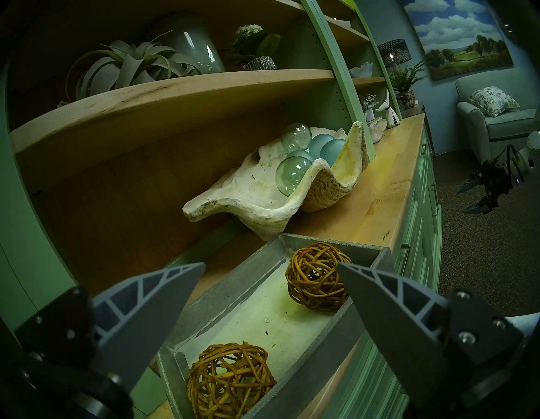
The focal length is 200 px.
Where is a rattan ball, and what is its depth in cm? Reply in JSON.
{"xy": [315, 285], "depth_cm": 21.1}
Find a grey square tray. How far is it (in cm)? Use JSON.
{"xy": [313, 368], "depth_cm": 15.6}
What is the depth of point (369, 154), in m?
0.722
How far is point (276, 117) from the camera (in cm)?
83.4
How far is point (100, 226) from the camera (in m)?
0.409
